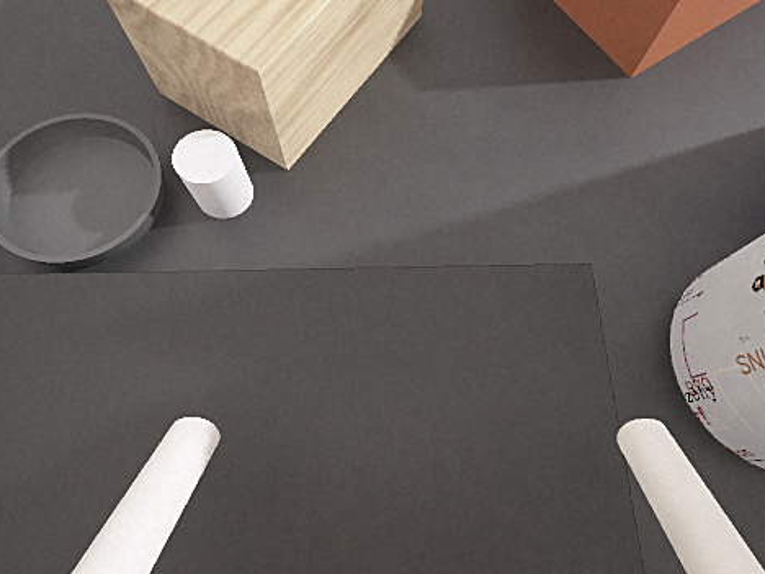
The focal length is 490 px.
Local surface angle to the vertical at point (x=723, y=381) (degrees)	0 deg
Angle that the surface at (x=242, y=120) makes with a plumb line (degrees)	0 deg
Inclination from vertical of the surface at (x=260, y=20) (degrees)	90 deg
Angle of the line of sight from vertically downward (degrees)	21 deg
